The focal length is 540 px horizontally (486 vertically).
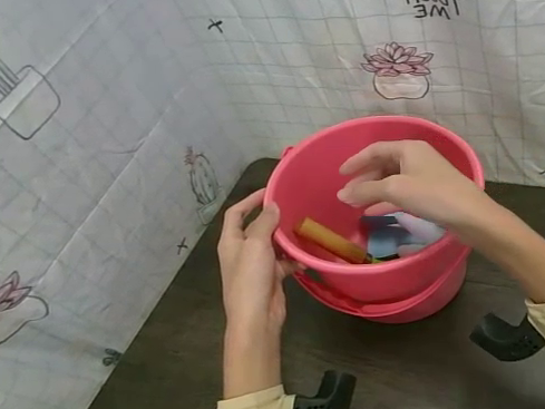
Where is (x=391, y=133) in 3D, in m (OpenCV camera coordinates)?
(0.121, -0.082, 0.546)

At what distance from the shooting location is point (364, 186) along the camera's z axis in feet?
1.299

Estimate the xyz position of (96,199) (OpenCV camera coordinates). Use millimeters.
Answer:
(-168, -7, 592)

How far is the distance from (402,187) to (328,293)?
0.672 ft

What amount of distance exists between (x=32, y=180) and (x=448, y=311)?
41.6cm

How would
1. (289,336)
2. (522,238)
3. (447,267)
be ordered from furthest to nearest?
(289,336) > (447,267) > (522,238)

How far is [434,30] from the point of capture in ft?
1.681

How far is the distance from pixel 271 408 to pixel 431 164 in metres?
0.238

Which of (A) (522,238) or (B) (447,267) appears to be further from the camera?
(B) (447,267)

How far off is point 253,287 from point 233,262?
1.38 inches

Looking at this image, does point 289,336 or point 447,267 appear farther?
point 289,336

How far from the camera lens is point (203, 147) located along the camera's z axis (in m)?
0.750

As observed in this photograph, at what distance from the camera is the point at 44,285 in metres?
0.558

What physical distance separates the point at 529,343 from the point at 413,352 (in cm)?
22.3

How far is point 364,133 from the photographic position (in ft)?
1.831

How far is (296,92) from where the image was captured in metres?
0.661

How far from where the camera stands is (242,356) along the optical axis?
0.439m

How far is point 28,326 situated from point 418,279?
0.364m

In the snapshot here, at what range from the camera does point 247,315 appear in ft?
1.464

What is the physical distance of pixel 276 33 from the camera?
0.591m

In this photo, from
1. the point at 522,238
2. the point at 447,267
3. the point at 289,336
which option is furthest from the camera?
the point at 289,336

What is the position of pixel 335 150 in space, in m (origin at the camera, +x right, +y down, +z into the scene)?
(0.065, -0.063, 0.570)
